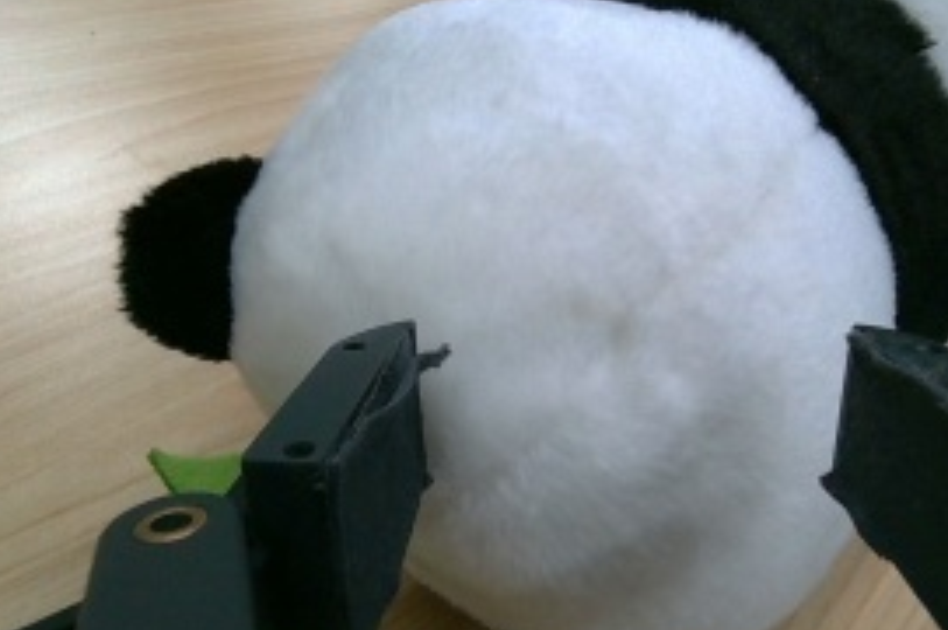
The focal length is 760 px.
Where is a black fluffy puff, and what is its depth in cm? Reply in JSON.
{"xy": [176, 229], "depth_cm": 13.6}
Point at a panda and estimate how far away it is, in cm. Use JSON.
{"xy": [676, 166], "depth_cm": 12.1}
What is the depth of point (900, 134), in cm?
15.2
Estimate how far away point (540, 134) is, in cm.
12.0
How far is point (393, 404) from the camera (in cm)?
8.6
